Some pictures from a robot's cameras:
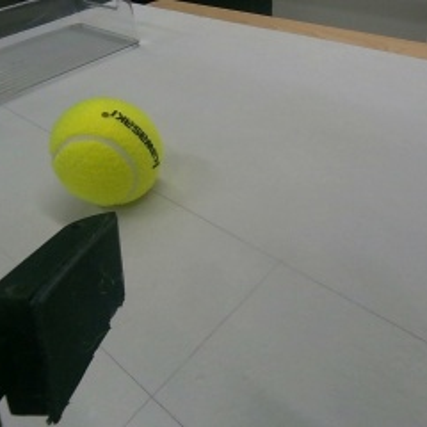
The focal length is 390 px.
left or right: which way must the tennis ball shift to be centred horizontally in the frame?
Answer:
right
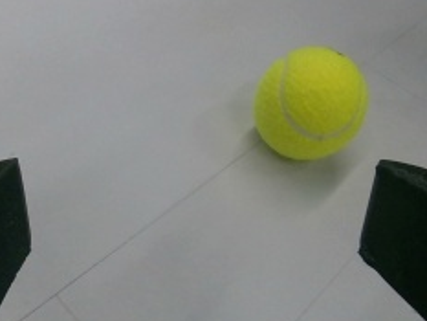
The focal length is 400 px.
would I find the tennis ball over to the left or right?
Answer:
right
